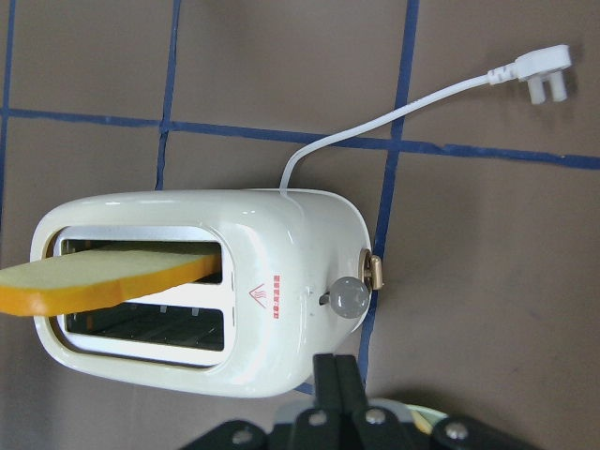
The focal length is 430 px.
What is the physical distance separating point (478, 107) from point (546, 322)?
0.18 m

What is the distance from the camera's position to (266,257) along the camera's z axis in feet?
0.81

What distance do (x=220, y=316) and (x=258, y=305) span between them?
56mm

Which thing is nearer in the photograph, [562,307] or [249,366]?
[249,366]

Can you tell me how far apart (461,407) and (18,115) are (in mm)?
590

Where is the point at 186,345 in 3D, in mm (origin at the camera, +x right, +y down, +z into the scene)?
(-77, 80, 280)

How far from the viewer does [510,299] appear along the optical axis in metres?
0.35

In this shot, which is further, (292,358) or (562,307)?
(562,307)

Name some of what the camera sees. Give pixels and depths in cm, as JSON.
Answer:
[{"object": "loose plug", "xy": [544, 75], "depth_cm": 32.5}, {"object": "knob", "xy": [349, 298], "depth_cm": 25.6}, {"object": "toaster", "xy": [281, 234], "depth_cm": 25.0}]

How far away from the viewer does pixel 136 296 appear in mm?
231

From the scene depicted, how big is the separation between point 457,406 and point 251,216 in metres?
0.25

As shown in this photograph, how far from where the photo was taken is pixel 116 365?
0.29m

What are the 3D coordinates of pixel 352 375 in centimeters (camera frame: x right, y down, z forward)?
(1.5, 4.9, 13.9)

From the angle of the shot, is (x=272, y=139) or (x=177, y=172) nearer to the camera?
(x=272, y=139)

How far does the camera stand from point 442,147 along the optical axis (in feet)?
1.19

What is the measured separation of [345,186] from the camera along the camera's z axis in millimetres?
393

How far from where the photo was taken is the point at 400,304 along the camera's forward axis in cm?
38.1

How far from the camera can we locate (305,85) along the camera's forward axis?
403 millimetres
